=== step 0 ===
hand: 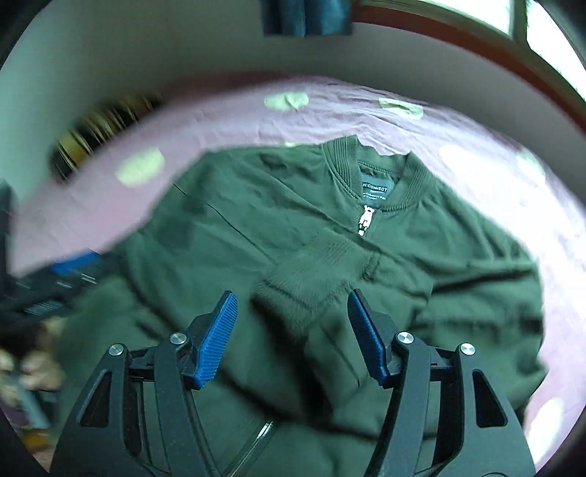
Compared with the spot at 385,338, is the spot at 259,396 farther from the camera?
yes
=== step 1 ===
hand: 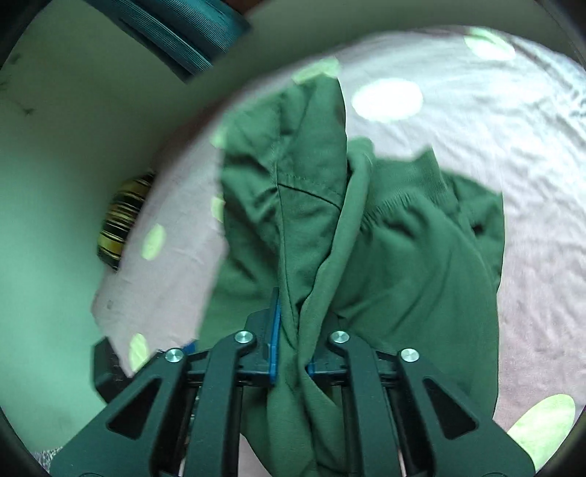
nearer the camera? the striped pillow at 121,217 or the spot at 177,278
spot at 177,278
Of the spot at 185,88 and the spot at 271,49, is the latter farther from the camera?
no
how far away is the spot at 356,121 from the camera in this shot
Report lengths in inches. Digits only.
12.2
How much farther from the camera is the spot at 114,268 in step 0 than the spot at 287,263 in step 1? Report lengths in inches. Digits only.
2.9
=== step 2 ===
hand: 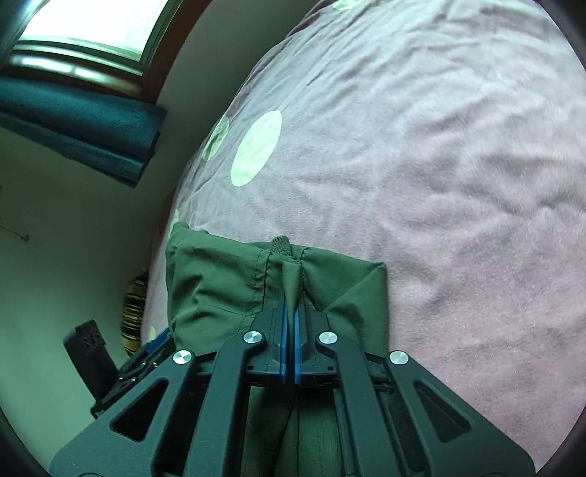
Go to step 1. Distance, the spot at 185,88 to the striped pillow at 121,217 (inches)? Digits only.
23.1
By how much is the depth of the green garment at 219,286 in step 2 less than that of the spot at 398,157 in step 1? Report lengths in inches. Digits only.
4.3
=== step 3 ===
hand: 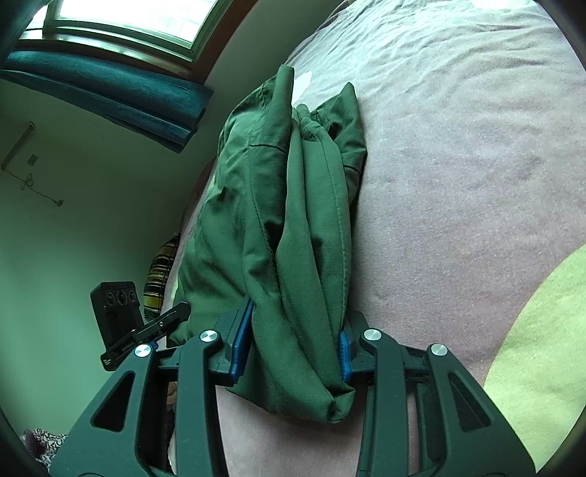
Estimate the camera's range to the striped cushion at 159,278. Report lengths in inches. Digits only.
33.4
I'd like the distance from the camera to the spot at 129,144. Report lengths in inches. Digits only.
36.8
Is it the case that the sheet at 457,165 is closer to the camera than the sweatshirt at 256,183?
yes
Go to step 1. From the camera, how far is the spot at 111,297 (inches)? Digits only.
24.8
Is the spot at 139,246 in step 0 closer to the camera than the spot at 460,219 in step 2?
no
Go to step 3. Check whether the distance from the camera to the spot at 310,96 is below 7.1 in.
no
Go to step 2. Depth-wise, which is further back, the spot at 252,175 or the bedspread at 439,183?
spot at 252,175
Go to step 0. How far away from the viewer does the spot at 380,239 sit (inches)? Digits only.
8.7
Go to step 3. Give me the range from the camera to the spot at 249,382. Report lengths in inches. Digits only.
3.9
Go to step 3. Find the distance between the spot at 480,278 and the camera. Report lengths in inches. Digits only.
2.8
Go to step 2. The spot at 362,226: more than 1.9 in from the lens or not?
yes
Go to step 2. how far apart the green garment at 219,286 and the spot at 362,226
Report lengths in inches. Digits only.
3.8
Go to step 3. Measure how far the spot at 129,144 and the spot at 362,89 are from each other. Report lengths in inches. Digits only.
50.7
